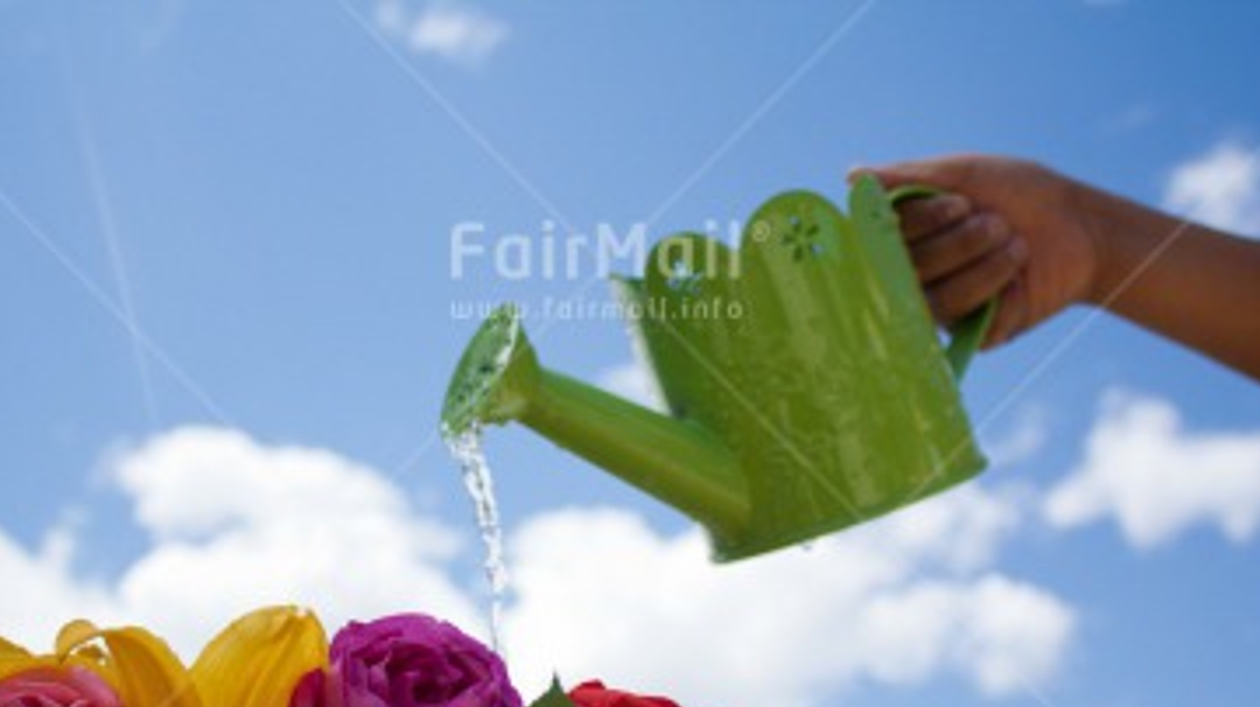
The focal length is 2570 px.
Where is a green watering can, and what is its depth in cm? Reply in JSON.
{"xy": [757, 379], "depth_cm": 96.5}
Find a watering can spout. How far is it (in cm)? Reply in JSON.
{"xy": [596, 425], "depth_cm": 96.2}
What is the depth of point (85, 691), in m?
0.959
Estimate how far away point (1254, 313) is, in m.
1.065
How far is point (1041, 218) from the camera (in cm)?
100.4
